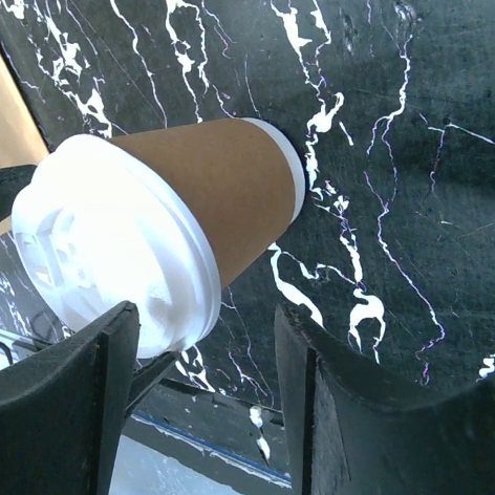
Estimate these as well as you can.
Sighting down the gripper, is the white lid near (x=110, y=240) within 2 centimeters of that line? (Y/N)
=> N.
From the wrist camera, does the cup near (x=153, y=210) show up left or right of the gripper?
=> Left.
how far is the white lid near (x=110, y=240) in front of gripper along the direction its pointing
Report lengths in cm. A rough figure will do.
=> 2 centimeters.
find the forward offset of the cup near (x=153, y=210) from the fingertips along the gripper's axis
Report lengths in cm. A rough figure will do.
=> 2 centimeters.
